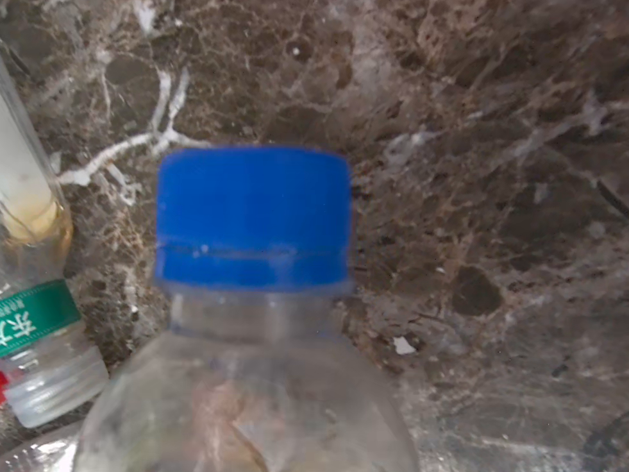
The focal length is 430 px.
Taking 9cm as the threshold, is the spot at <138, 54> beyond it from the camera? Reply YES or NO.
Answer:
YES
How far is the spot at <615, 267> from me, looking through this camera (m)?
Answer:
That's 0.16m.
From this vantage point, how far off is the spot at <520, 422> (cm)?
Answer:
The depth is 16cm.
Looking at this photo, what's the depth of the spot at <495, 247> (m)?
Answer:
About 0.17m.
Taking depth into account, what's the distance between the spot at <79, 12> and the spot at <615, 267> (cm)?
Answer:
About 23cm, straight-line.
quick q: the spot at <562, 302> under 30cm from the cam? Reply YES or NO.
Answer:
YES
